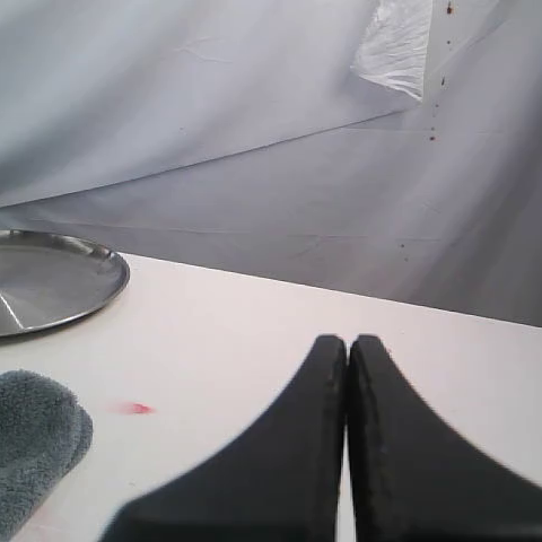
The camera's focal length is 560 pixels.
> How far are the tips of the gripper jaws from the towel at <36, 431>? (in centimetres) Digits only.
35
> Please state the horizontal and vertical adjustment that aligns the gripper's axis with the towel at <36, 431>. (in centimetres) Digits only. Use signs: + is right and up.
[-21, -18]
